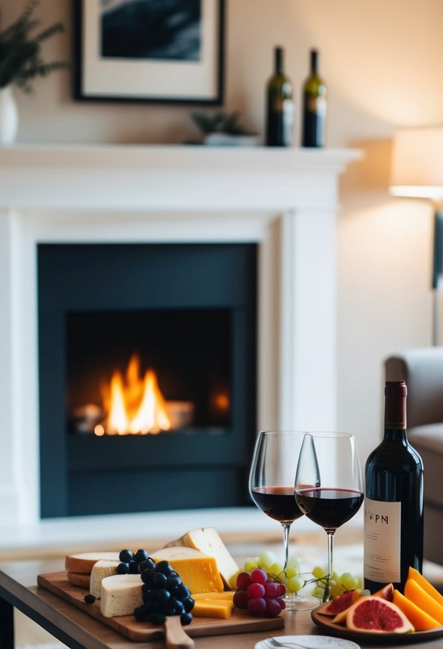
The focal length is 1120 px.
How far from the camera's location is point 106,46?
4.11 metres

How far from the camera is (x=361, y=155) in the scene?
421 centimetres

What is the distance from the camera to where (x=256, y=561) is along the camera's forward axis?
1.95 meters

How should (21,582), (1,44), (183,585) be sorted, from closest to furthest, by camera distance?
(183,585), (21,582), (1,44)

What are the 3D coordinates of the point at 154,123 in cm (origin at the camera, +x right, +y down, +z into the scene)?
(-25, -76, 421)

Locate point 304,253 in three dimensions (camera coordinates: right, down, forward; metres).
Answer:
(0.32, -0.27, 4.29)

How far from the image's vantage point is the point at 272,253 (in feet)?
14.1

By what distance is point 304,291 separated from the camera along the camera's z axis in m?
4.30

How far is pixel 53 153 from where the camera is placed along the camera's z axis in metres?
3.93

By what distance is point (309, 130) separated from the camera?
13.9 feet

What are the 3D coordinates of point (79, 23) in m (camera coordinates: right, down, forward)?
(-0.52, -1.10, 4.07)

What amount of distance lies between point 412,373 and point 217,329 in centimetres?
121

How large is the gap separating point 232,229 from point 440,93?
1.07 m

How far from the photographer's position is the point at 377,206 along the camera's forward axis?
4.48 meters

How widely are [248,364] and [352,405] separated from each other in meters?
0.48

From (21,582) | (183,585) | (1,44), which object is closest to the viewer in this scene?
(183,585)

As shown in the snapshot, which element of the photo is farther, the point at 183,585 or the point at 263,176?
the point at 263,176

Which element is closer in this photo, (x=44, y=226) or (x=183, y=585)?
(x=183, y=585)

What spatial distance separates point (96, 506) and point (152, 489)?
8.7 inches

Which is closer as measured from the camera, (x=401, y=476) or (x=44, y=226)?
(x=401, y=476)

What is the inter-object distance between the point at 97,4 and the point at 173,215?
813 mm

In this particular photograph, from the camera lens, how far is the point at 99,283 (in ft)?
13.6

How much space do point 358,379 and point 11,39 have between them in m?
1.86
